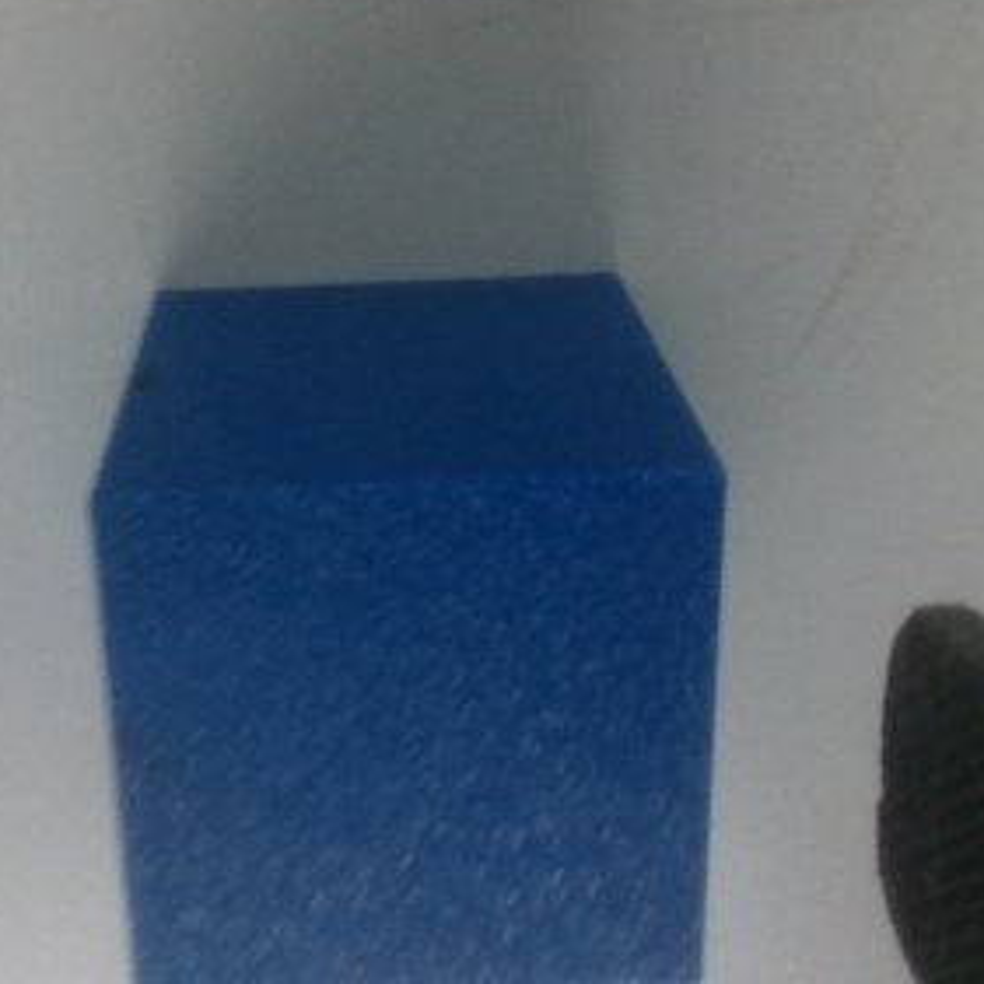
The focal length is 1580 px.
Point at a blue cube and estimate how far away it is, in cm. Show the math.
Location: (411, 492)
Opposite edges: (106, 630), (716, 630)
Apparent span = 716 - 106 = 610 px
Actual span ≈ 4.9 cm
Distance from the camera = focal length × actual span / apparent span = 1580 × 4.9 / 610 = 12.7 cm
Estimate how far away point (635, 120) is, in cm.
16.2
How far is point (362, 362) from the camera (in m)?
0.146
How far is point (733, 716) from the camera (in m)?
0.186
